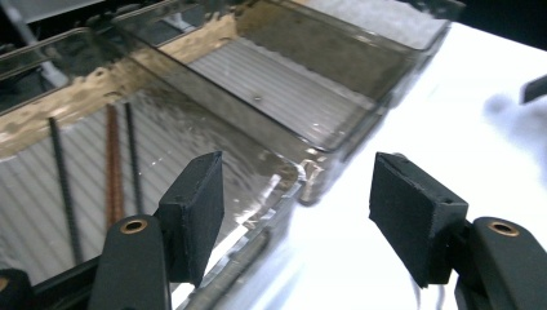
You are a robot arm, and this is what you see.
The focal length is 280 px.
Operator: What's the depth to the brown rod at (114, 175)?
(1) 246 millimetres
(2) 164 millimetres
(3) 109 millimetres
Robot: 1
